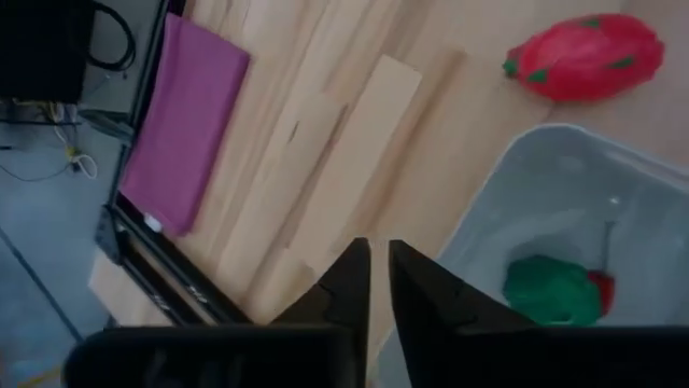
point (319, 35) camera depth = 0.31 meters
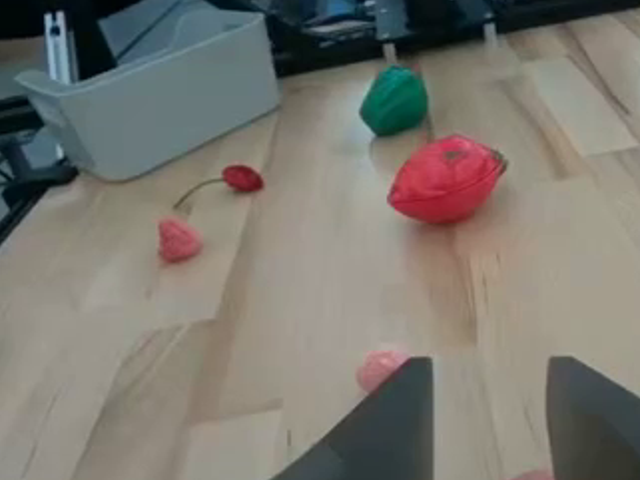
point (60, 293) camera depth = 0.45 meters
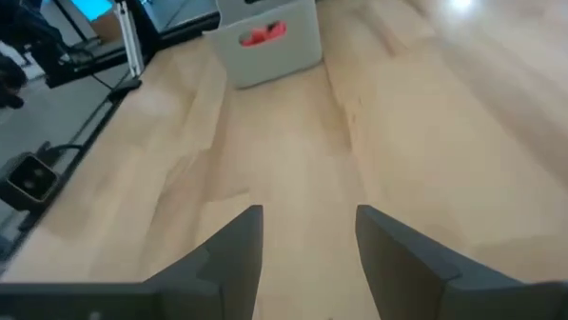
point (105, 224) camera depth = 0.29 meters
